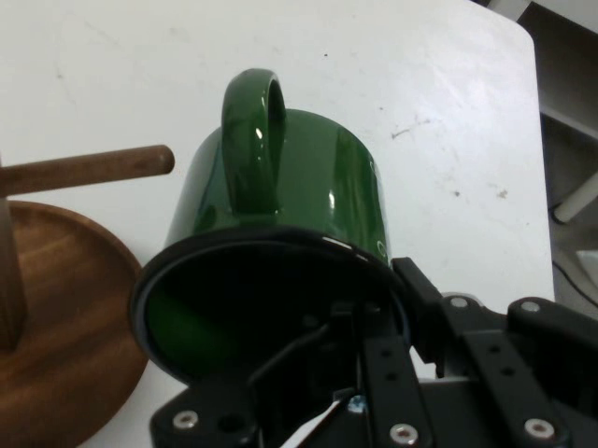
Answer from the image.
Seen from the camera, which is farther off, the surface at 369,52 or the surface at 175,137?

The surface at 369,52

Seen from the camera, which is farther off, the surface at 47,155 or the green mug seen at 280,204?

The surface at 47,155

Seen from the camera, which is farther off, the surface at 87,361 or the wooden peg seen at 90,169?

The surface at 87,361

Seen from the camera, which is farther off, the surface at 231,39 or the surface at 177,245?

The surface at 231,39

